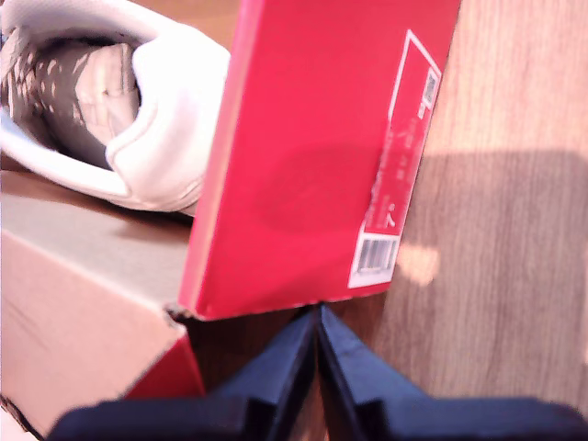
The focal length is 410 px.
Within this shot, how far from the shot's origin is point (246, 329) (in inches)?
8.82

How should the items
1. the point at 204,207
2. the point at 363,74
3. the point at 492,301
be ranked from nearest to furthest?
1. the point at 204,207
2. the point at 363,74
3. the point at 492,301

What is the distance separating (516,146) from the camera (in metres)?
0.16

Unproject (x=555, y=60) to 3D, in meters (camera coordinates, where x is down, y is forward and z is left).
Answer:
(-0.062, 0.153, -0.092)

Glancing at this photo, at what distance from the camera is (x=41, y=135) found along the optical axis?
215mm

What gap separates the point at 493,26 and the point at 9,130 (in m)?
0.20

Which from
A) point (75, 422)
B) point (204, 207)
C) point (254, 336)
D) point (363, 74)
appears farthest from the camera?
point (254, 336)

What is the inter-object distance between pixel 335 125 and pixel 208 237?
0.05 m

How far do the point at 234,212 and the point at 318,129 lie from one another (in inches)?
1.31

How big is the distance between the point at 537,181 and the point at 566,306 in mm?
46

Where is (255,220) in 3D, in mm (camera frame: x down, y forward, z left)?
(-2, 96, 11)

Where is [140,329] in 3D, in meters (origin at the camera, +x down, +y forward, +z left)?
(0.024, 0.099, 0.039)

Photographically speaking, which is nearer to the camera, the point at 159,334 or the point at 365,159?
the point at 159,334

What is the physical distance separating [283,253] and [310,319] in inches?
0.91

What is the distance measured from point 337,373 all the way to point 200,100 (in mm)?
88

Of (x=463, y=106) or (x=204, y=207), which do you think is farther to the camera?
(x=463, y=106)

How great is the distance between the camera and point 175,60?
0.12m

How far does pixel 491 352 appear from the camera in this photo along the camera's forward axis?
158mm

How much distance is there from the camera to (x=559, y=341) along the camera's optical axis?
0.15m

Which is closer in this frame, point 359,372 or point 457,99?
point 359,372

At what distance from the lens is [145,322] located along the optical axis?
3.80 inches

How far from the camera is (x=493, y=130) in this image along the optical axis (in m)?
0.16

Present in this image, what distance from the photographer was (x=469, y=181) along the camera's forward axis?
0.548 ft
